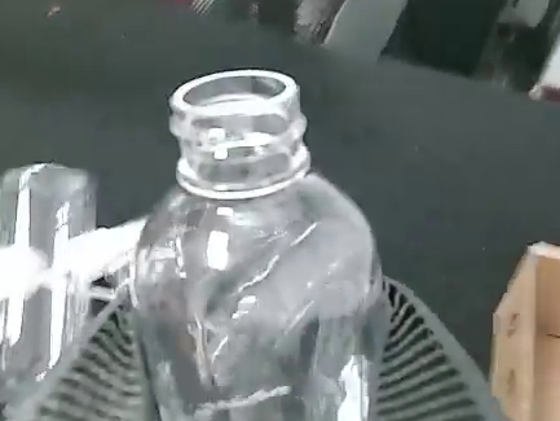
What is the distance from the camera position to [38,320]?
10.57 inches

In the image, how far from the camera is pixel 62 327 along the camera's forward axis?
0.881 feet

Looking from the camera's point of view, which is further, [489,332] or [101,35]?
[101,35]

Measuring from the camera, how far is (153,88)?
39.7 centimetres

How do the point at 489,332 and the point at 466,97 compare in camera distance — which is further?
the point at 466,97

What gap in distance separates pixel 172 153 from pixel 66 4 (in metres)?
0.207

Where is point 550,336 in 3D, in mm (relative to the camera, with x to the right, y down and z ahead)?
(129, 60, 282)

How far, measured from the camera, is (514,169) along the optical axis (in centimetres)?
35.4

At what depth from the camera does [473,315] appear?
0.286m

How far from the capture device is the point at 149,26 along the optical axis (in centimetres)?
45.2

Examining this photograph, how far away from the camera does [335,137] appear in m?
0.370

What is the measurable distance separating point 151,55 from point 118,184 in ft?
0.444

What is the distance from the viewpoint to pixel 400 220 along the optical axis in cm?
32.5

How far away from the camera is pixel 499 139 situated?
373mm

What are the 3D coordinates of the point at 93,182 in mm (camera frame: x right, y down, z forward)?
(-106, -16, 334)

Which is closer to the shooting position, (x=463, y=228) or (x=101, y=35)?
(x=463, y=228)

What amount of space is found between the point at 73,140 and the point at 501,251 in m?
0.256

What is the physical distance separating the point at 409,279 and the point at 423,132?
11.8 cm

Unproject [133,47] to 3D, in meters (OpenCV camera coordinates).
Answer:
(-0.108, -0.121, 0.432)

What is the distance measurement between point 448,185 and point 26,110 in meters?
0.267

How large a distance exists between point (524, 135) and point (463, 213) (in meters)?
0.090
